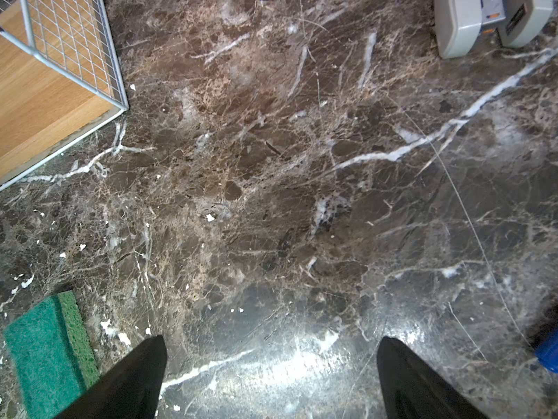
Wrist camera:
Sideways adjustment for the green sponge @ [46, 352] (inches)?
Roughly 8.5 inches left.
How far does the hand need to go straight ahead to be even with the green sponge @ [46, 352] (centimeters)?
Close to 8.2 centimeters.
